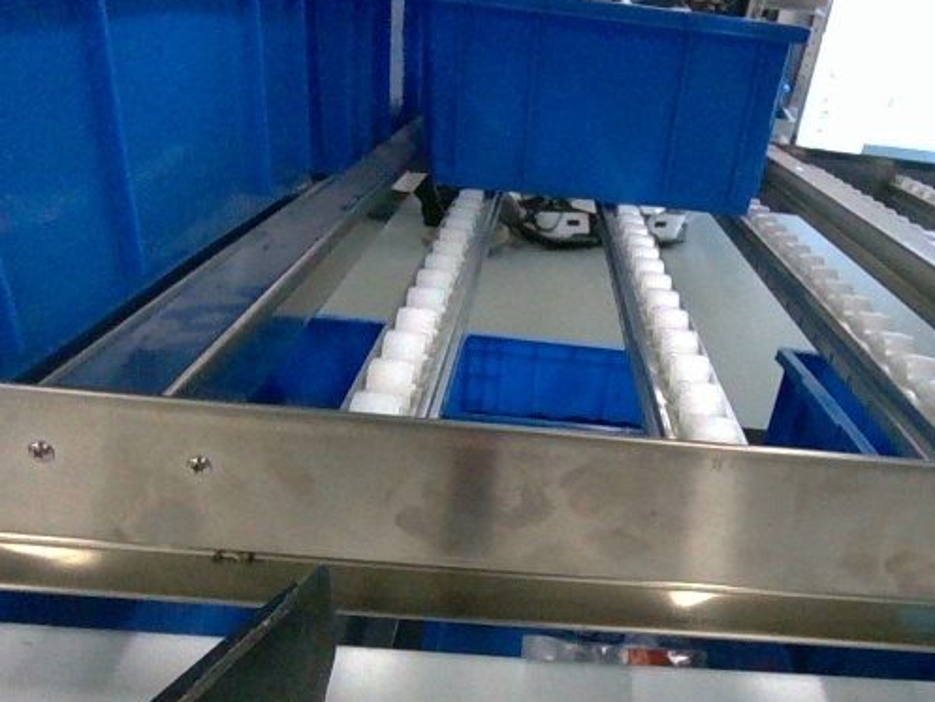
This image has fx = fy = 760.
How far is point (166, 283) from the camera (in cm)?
41.9
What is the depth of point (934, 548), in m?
0.297
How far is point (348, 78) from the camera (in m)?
0.674
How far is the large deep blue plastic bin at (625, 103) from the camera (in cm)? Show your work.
Physical size ≈ 32.6 cm
Edges: (425, 80), (772, 121)
Size in the image = √((772 - 425)² + (121 - 80)²) = 349 px
Distance = focal length × physical size / size in the image = 760 × 32.6 / 349 = 71.0 cm
